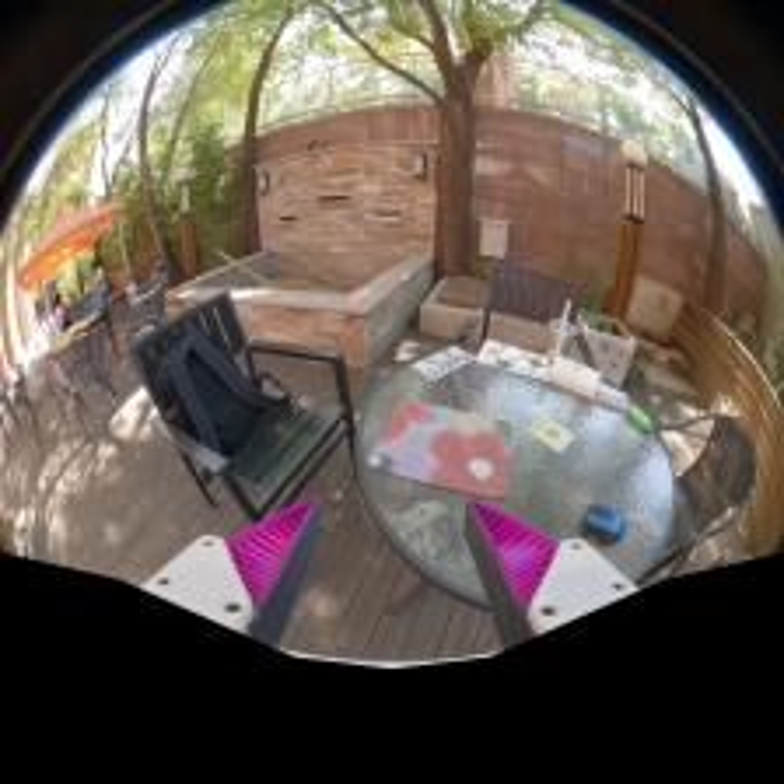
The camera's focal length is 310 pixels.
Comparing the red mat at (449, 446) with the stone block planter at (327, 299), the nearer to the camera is the red mat.
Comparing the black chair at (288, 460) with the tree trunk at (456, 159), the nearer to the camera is the black chair.
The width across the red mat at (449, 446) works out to 0.26 metres.
